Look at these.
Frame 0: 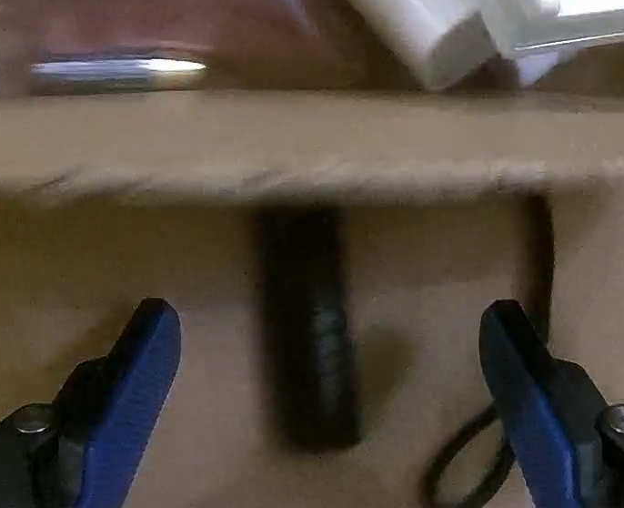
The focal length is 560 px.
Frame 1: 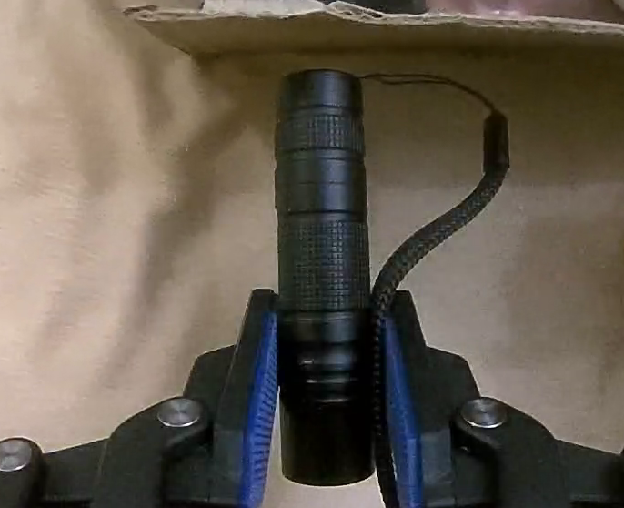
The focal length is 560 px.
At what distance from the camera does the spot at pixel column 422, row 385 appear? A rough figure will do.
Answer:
roughly 3 inches
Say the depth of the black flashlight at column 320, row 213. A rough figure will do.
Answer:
roughly 4 inches
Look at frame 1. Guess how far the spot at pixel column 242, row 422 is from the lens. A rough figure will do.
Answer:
roughly 3 inches
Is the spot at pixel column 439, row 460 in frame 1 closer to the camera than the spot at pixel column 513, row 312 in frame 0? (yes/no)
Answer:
yes
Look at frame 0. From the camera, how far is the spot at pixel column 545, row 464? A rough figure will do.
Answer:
roughly 3 inches
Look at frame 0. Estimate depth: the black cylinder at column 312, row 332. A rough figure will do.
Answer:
roughly 5 inches
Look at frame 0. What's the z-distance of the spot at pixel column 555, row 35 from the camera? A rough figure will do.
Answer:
roughly 3 inches
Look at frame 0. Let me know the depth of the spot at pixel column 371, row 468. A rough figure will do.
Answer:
roughly 5 inches
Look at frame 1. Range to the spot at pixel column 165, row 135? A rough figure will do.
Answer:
roughly 8 inches
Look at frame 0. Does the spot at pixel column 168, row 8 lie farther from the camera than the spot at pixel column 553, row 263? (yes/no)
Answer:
no
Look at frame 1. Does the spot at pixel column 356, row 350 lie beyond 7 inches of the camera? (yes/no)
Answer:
no
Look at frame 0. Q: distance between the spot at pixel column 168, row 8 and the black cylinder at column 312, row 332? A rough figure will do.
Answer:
roughly 3 inches
